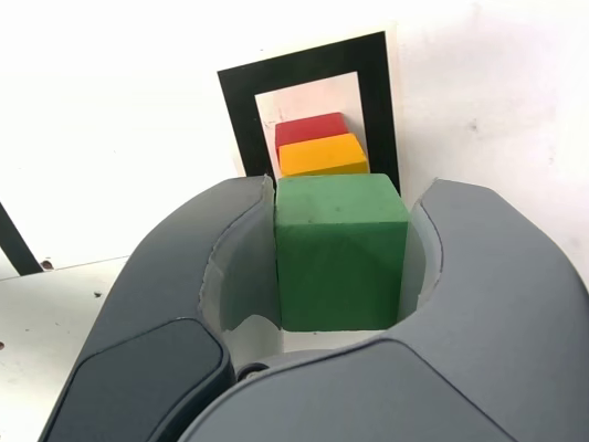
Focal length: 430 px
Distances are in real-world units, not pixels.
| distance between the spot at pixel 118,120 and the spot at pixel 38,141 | 2.2 inches |
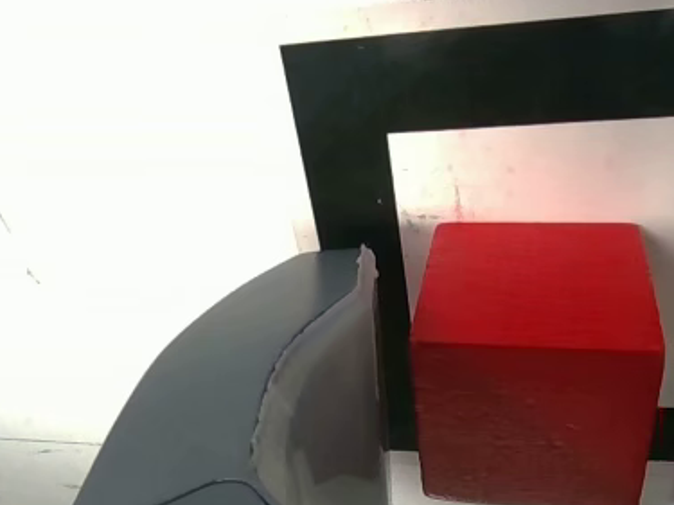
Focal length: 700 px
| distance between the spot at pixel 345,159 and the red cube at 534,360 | 2.2 inches |
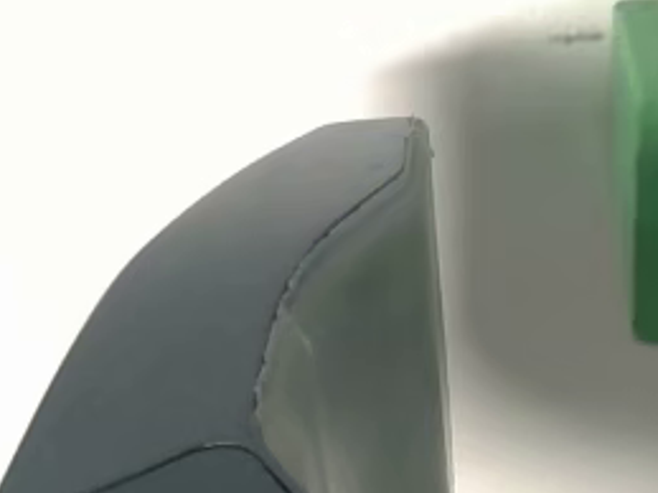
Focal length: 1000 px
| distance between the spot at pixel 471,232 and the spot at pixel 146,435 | 4.4 inches |
